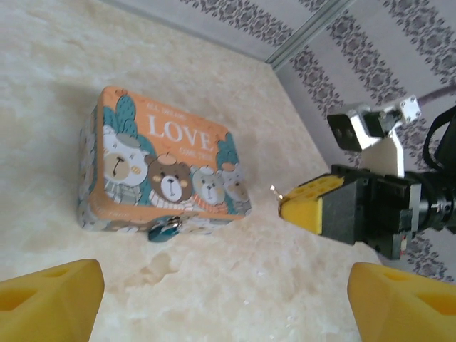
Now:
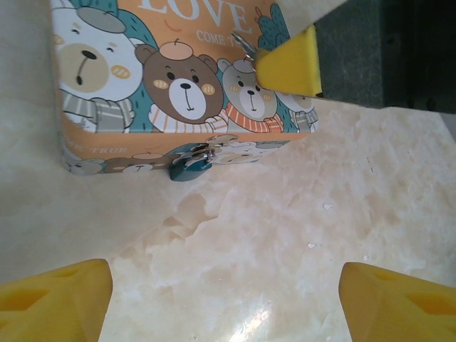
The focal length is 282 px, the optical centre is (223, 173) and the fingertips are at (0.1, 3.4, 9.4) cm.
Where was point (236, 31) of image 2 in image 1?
[203, 149]
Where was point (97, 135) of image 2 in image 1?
[119, 205]
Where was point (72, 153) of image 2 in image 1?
[93, 214]
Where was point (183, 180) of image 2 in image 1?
[157, 242]
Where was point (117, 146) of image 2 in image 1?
[125, 212]
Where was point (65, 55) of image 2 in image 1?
[108, 159]
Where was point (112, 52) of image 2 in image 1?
[132, 158]
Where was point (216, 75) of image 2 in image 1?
[189, 175]
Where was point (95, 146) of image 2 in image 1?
[112, 211]
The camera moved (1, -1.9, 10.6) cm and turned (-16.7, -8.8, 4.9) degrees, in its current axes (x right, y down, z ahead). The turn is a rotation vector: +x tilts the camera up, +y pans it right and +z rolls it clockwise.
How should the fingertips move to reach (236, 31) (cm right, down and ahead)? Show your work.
Match in image 1: (203, 149)
Lens distortion: small
With the camera's turn undone = (203, 149) rotated by (16.7, 8.8, -4.9) degrees = (241, 62)
Parallax in y = 62 − 31 = 31 px
Pixels from centre = 62 − 173 = -111 px
Depth = (focal length × move down − pixels from centre × move ahead) / parallax = (282 × (-1.9) − (-111) × 10.6) / 31 = (-535.8 − (-1176.6)) / 31 = 640.8 / 31 = 20.7 cm
Right of the camera = (x − centre x) × depth / focal length = (236 − 223) × 20.7 / 282 = 1.0 cm
Down from the camera = (y − centre y) × depth / focal length = (31 − 173) × 20.7 / 282 = -10.4 cm
Offset = (right, down, depth) − fingertips = (1.0, -10.4, 20.7) − (0.1, 3.4, 9.4) = (0.9, -13.8, 11.3) cm
Is that point where the fingertips would close? no
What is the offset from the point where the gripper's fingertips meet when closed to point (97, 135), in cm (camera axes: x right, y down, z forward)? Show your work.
Match in image 1: (119, 205)
Lens distortion: small
With the camera's turn undone = (119, 205) rotated by (16.7, 8.8, -4.9) degrees = (165, 129)
Parallax in x = 165 − 97 = 68 px
Pixels from centre = 165 − 223 = -58 px
Depth = (focal length × move right − pixels from centre × move ahead) / parallax = (282 × 1 − (-58) × 10.6) / 68 = (282 − (-614.8)) / 68 = 896.8 / 68 = 13.2 cm
Right of the camera = (x − centre x) × depth / focal length = (97 − 223) × 13.2 / 282 = -5.9 cm
Down from the camera = (y − centre y) × depth / focal length = (135 − 173) × 13.2 / 282 = -1.8 cm
Offset = (right, down, depth) − fingertips = (-5.9, -1.8, 13.2) − (0.1, 3.4, 9.4) = (-6.0, -5.2, 3.8) cm
Is that point where the fingertips would close? no
